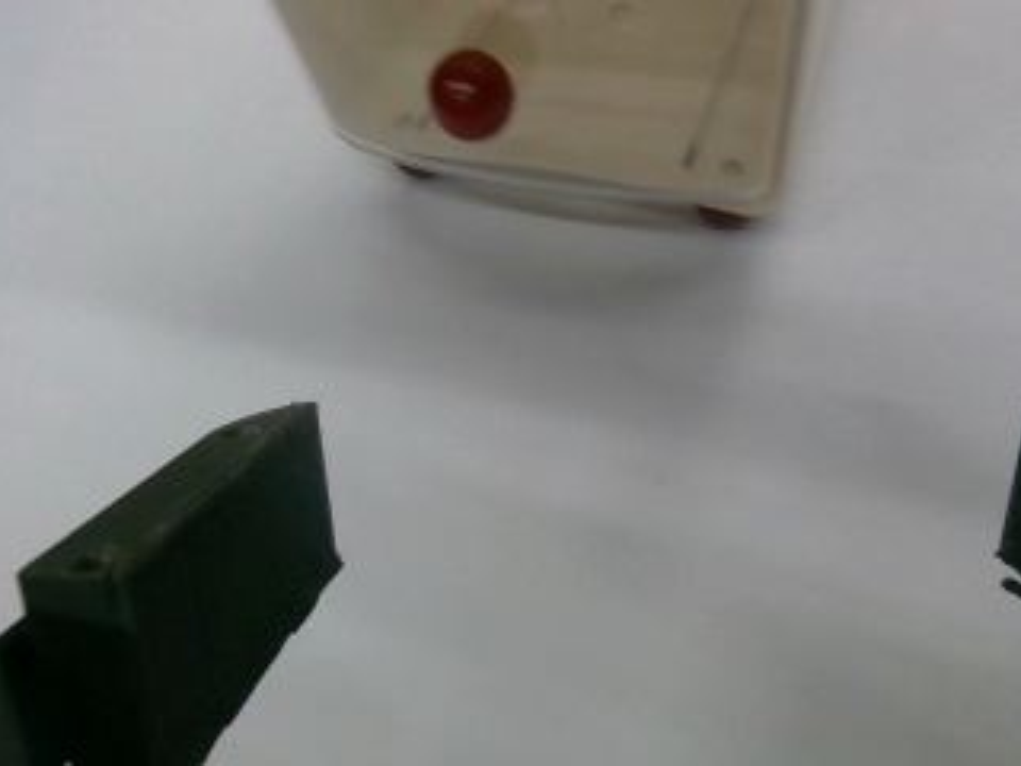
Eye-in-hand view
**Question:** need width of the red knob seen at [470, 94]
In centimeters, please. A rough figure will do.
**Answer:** 2 centimeters

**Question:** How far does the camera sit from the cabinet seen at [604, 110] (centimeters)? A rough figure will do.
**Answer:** 19 centimeters

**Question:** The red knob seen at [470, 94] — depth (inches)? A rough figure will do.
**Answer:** 7 inches

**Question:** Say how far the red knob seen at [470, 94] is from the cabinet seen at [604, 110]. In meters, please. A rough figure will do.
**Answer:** 0.04 meters

